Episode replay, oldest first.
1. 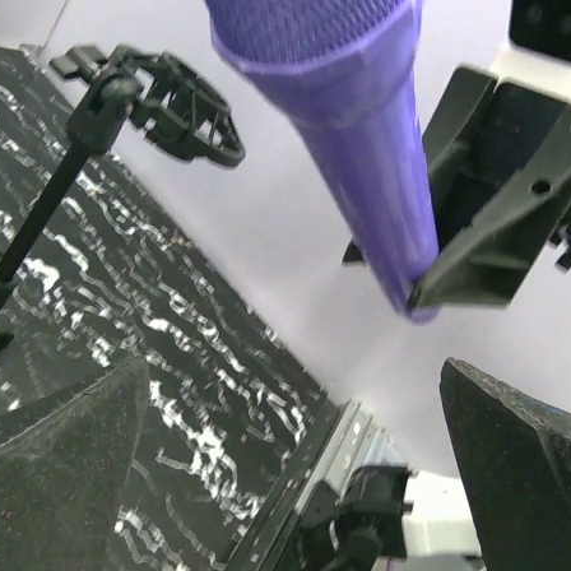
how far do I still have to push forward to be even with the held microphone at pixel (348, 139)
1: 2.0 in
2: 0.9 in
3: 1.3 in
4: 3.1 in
3
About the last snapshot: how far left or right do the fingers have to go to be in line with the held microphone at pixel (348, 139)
0.6 in to the right.
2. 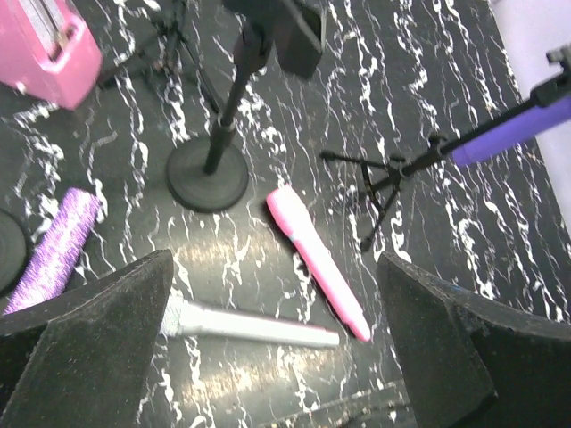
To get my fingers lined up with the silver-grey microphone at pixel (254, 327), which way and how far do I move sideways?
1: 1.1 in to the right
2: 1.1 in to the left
2
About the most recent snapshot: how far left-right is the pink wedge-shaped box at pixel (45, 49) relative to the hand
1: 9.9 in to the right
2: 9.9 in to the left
2
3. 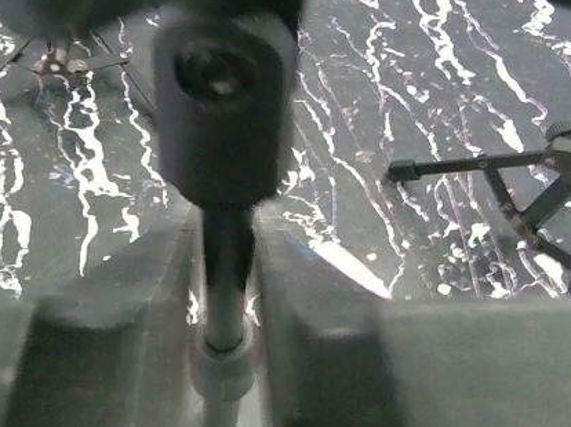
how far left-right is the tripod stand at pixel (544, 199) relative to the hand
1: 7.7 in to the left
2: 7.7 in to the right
2
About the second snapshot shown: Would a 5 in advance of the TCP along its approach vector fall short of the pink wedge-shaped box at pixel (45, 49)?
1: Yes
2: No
1
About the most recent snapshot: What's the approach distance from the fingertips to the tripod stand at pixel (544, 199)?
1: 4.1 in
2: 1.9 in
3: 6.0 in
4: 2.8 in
1
